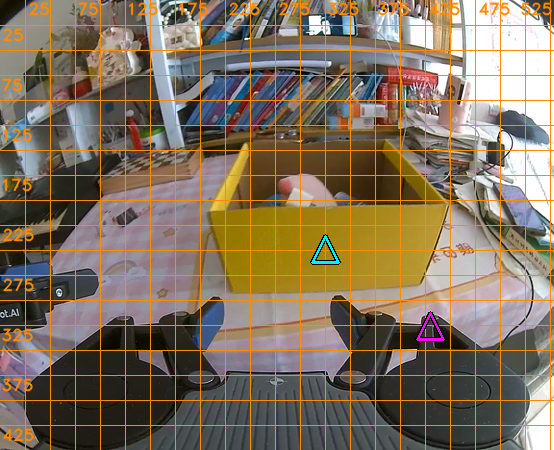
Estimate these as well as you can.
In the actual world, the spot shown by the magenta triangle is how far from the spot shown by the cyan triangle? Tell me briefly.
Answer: roughly 18.4 cm
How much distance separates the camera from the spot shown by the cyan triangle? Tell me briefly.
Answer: About 25.8 cm from the camera.
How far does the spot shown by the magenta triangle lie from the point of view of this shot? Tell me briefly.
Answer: 7.5 cm from the camera.
